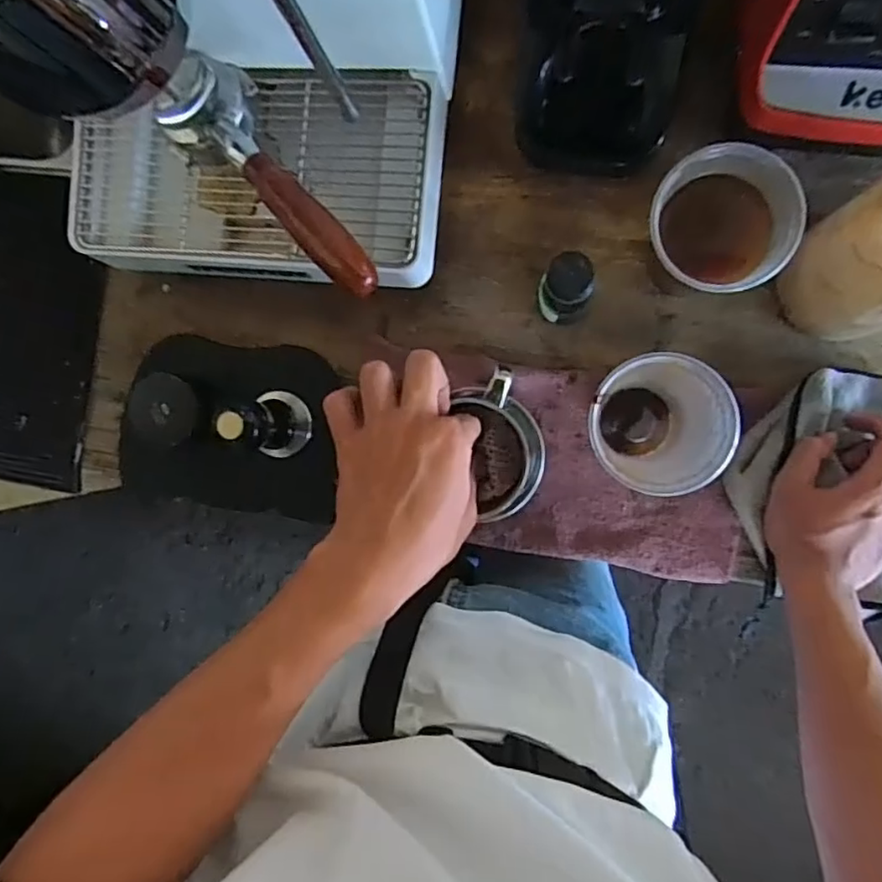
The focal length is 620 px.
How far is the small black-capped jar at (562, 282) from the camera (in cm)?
45.6
